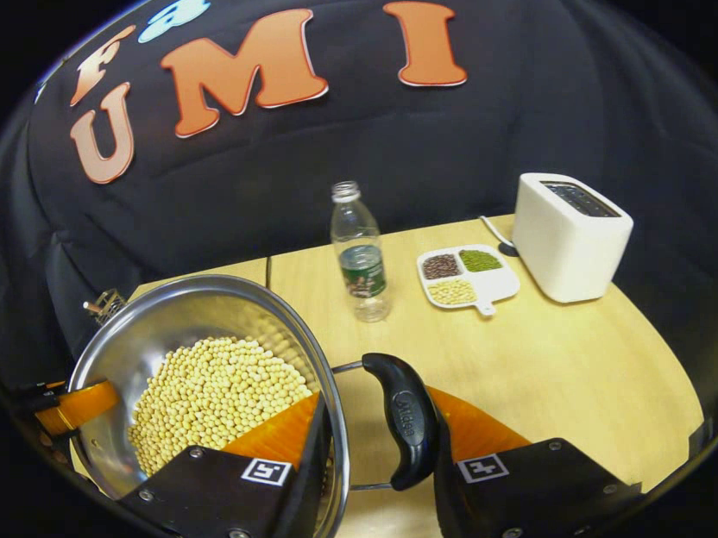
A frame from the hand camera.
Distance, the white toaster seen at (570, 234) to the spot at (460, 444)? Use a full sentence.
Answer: The segment joining the white toaster seen at (570, 234) and the spot at (460, 444) has a length of 0.318 m.
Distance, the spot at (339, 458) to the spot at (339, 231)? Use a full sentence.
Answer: The segment joining the spot at (339, 458) and the spot at (339, 231) has a length of 0.260 m.
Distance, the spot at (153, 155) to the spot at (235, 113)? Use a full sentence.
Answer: The segment joining the spot at (153, 155) and the spot at (235, 113) has a length of 0.220 m.
